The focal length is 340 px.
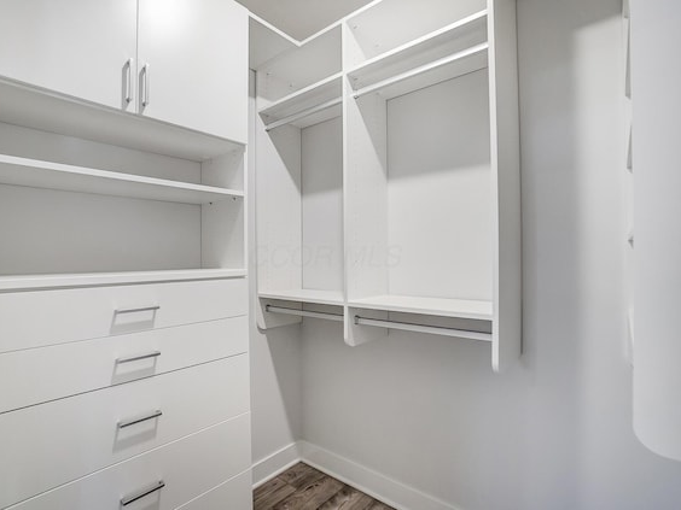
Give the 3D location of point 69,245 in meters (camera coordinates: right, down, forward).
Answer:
(-1.09, -0.04, 1.31)

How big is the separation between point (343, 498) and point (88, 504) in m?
1.33

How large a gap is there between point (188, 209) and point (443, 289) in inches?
53.5

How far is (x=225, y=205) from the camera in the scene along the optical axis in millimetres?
1645

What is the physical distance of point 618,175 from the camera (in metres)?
1.32

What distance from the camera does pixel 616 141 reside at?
1.32 metres

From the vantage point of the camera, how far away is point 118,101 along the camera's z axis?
44.9 inches

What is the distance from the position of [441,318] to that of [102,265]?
1560 mm

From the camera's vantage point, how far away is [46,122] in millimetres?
1194

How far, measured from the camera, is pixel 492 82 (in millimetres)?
1268

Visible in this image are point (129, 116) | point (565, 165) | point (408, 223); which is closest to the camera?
point (129, 116)

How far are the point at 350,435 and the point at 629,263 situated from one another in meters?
1.67

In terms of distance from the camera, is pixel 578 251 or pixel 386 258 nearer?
pixel 578 251

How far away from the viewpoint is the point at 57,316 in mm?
1011

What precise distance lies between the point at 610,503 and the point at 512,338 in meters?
0.70

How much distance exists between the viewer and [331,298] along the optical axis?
5.74ft

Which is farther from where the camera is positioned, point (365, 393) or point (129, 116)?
point (365, 393)

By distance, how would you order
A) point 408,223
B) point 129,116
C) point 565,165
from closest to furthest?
1. point 129,116
2. point 565,165
3. point 408,223

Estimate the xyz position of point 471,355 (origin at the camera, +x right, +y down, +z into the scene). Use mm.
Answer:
(622, 479, 1656)

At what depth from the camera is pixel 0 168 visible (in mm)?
987

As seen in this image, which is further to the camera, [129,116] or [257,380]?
[257,380]

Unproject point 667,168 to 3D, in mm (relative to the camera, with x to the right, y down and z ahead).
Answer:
(551, -147, 603)

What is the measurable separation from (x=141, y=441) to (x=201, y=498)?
1.25 feet
